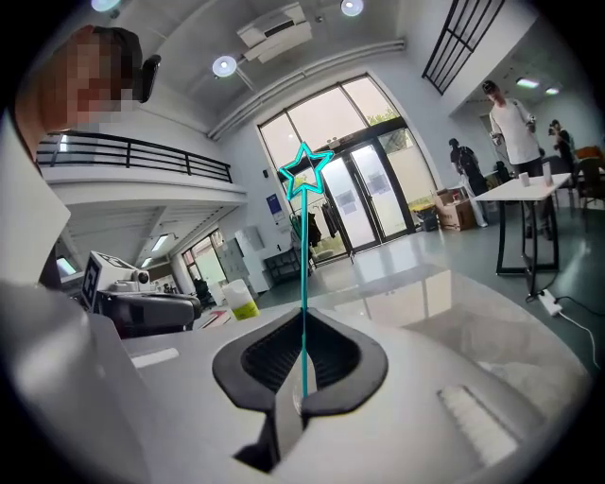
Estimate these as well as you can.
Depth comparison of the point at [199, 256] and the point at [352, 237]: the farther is the point at [199, 256].
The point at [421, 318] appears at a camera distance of 0.26 meters.
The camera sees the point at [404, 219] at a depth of 2.92 meters.
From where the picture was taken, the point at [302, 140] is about 3.24 meters away.
